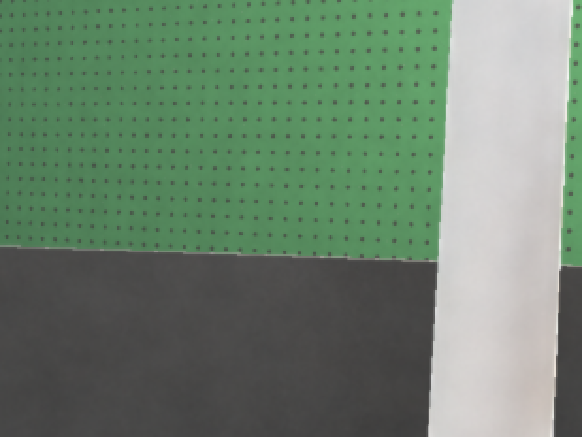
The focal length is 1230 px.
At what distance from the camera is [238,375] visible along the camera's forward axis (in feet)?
3.43

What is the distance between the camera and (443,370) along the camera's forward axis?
62.7 centimetres

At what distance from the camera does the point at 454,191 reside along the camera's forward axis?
2.096 feet

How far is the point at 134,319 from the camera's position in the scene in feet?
3.43

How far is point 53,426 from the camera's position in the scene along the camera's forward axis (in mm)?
1047

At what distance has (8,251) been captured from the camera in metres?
1.04

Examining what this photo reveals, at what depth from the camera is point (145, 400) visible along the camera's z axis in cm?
104.6

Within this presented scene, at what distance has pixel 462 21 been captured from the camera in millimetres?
653
